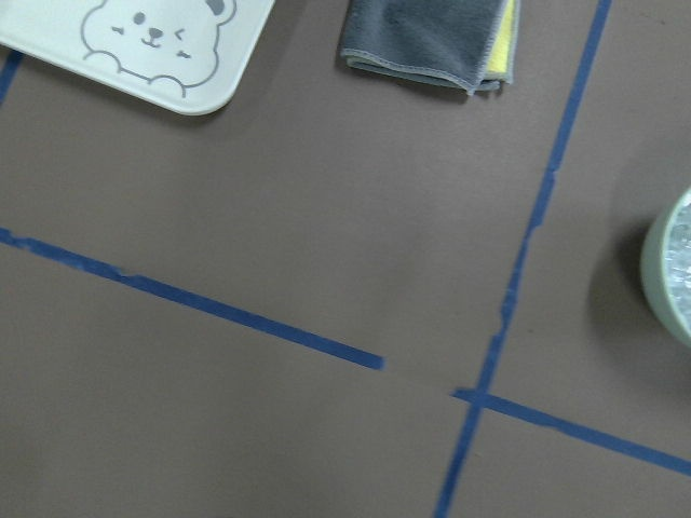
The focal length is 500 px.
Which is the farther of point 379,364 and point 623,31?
point 623,31

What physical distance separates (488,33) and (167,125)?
242 mm

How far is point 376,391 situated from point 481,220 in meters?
0.145

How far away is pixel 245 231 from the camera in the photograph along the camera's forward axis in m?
0.354

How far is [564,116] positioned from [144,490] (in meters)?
0.402

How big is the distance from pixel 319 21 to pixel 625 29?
9.50 inches

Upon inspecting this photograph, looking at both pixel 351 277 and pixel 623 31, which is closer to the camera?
pixel 351 277

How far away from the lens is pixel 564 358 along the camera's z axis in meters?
0.359

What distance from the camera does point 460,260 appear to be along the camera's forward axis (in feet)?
1.188

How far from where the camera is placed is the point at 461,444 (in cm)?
34.8

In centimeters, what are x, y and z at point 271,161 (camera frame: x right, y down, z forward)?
(-5.4, -6.9, 36.1)

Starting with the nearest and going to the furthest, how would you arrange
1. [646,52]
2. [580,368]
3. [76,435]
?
[76,435] → [580,368] → [646,52]

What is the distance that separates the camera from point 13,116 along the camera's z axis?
35.1 cm

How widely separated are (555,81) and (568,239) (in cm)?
12.2

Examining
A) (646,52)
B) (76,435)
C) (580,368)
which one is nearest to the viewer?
(76,435)

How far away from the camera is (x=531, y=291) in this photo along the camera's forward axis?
36.3 centimetres

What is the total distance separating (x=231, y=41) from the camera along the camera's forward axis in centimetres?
36.4

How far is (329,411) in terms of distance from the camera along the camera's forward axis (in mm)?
345

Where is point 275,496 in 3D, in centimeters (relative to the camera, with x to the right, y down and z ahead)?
(-4.8, 16.2, 33.6)

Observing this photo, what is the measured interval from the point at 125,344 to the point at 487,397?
0.253 metres

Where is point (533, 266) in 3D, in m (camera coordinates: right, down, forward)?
(0.137, 0.006, 0.365)

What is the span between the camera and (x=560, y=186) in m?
0.373
